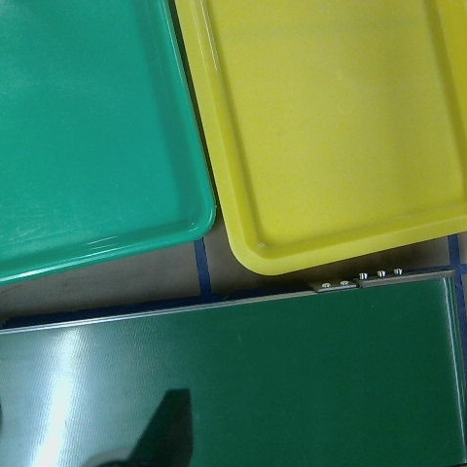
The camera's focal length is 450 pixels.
| alignment offset from the tool axis to the shallow green plastic tray at (93, 172) (cm) | left 18.9, up 8.5 |
| alignment offset from the tool axis to the shallow yellow plastic tray at (353, 117) (cm) | right 4.5, up 13.6 |
| the shallow yellow plastic tray at (353, 117) along-axis offset from the fingertips (cm) | 27.9 |
| fingertip approach offset of the shallow green plastic tray at (93, 172) (cm) | 25.3 |
